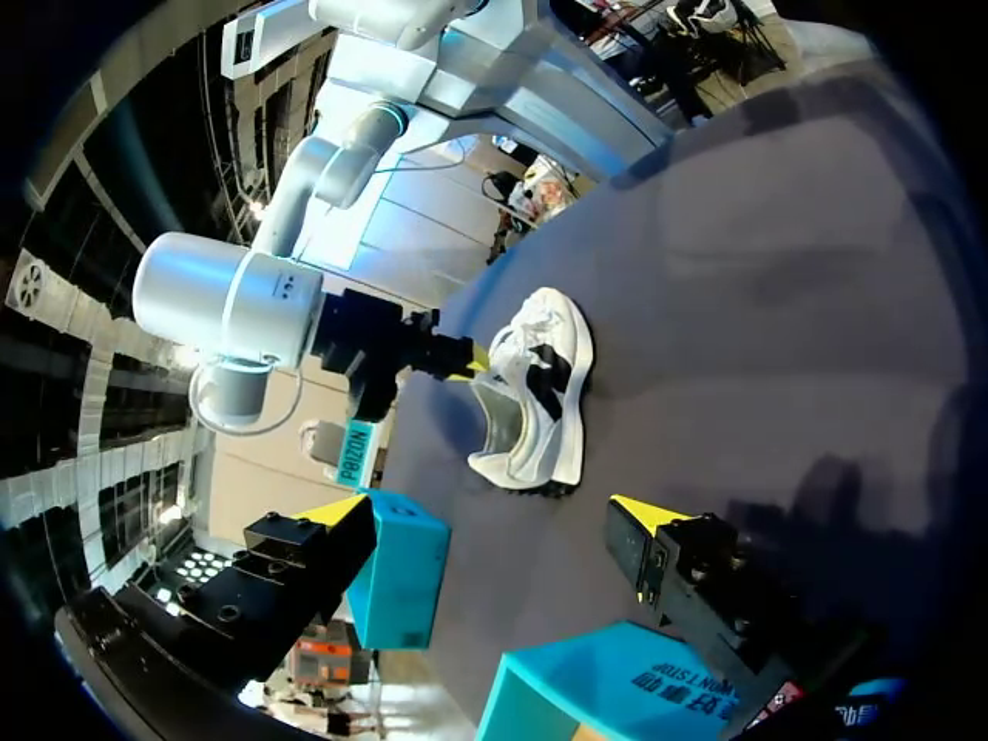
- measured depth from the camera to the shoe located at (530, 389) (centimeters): 35.8
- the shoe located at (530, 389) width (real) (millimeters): 133
